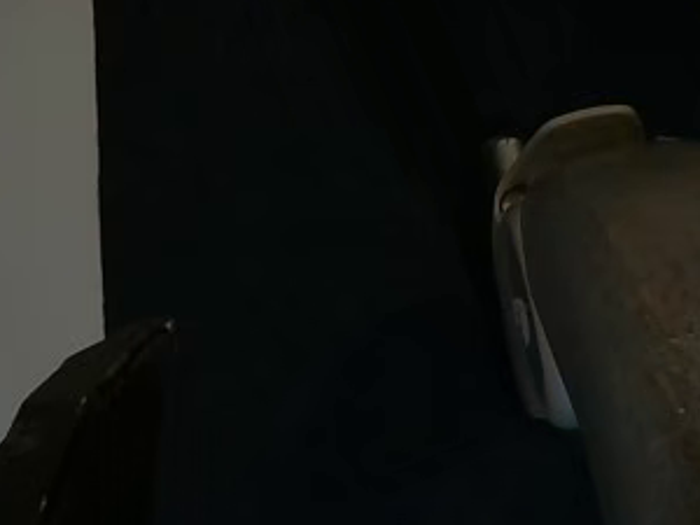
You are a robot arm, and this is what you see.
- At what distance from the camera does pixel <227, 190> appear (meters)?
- 0.597 meters from the camera.
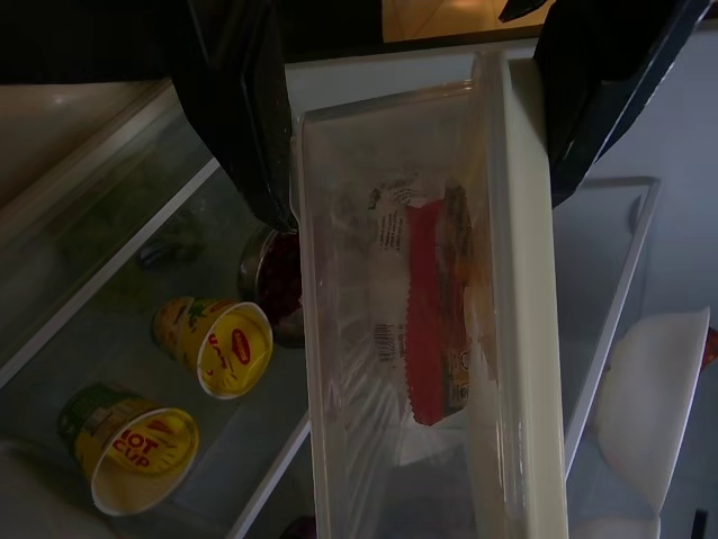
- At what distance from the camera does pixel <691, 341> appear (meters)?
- 0.308 meters from the camera.
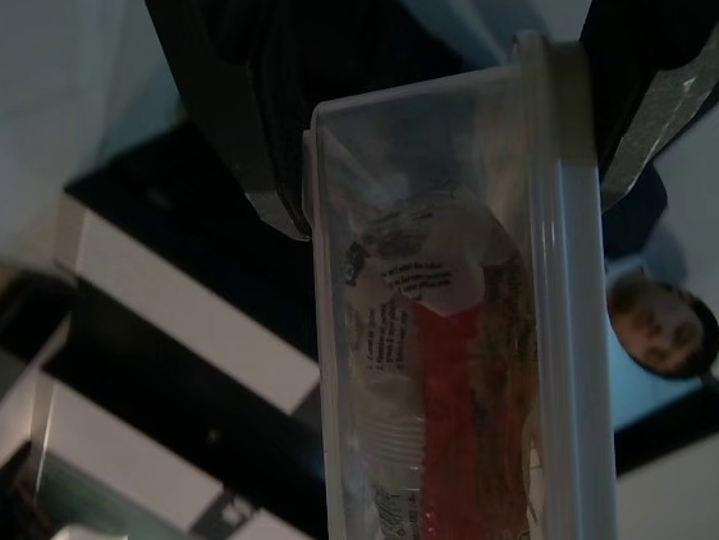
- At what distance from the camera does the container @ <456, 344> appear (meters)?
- 0.095 meters from the camera.
